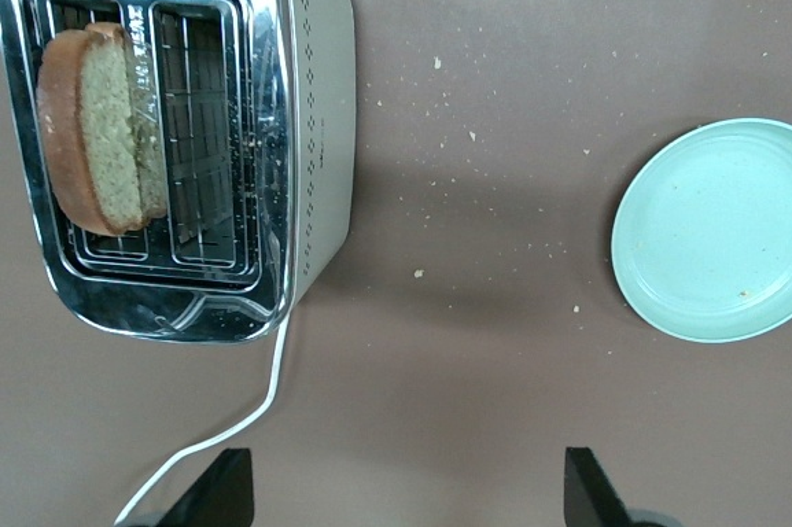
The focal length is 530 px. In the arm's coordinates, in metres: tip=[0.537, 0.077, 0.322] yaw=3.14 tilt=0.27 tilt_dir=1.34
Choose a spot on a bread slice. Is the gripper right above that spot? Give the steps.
Bread slice: pixel (102, 187)
Spot straight below the gripper: (453, 201)
Error right in the image ≈ -0.162 m
Error up in the image ≈ 0.063 m
Image right, in the arm's axes = (cos(yaw), sin(yaw)) = (cos(3.14), sin(3.14)) = (-1.000, 0.002)
Image up, in the arm's axes = (-sin(yaw), cos(yaw)) = (-0.002, -1.000)
Move = error right × image right + error up × image up = -0.162 × (-1.000, 0.002) + 0.063 × (-0.002, -1.000) = (0.162, -0.063) m
Goal = tip + move = (0.537, 0.077) + (0.162, -0.063) = (0.699, 0.014) m
Length of the move = √(0.162² + (-0.063)²) = 0.174 m
Lined up (within 0.02 m)? 0.174 ≥ 0.02, so no
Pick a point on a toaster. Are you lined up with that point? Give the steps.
Toaster: pixel (236, 19)
Spot straight below the gripper: (453, 201)
Error right in the image ≈ -0.098 m
Error up in the image ≈ 0.138 m
Image right, in the arm's axes = (cos(yaw), sin(yaw)) = (cos(3.14), sin(3.14)) = (-1.000, 0.002)
Image up, in the arm's axes = (-sin(yaw), cos(yaw)) = (-0.002, -1.000)
Move = error right × image right + error up × image up = -0.098 × (-1.000, 0.002) + 0.138 × (-0.002, -1.000) = (0.098, -0.138) m
Goal = tip + move = (0.537, 0.077) + (0.098, -0.138) = (0.635, -0.061) m
Length of the move = √(0.098² + (-0.138)²) = 0.169 m
Lined up (within 0.02 m)? 0.169 ≥ 0.02, so no
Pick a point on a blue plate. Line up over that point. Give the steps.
Blue plate: pixel (733, 224)
Spot straight below the gripper: (453, 201)
Error right in the image ≈ 0.245 m
Error up in the image ≈ -0.021 m
Image right, in the arm's axes = (cos(yaw), sin(yaw)) = (cos(3.14), sin(3.14)) = (-1.000, 0.002)
Image up, in the arm's axes = (-sin(yaw), cos(yaw)) = (-0.002, -1.000)
Move = error right × image right + error up × image up = 0.245 × (-1.000, 0.002) + (-0.021) × (-0.002, -1.000) = (-0.245, 0.021) m
Goal = tip + move = (0.537, 0.077) + (-0.245, 0.021) = (0.292, 0.098) m
Length of the move = √((-0.245)² + 0.021²) = 0.246 m
Already lined up (within 0.02 m)? 0.246 ≥ 0.02, so no
